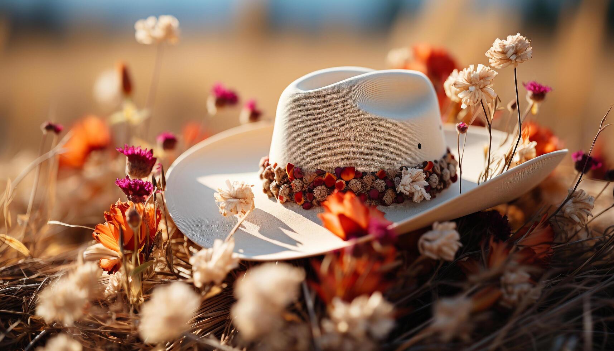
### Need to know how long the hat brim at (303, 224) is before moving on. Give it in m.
about 0.378 m

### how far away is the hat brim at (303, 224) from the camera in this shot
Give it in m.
about 0.429 m

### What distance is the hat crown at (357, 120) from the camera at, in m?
about 0.417 m

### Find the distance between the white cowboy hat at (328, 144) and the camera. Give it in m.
about 0.423 m

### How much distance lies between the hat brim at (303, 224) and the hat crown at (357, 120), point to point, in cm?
about 10.7 cm

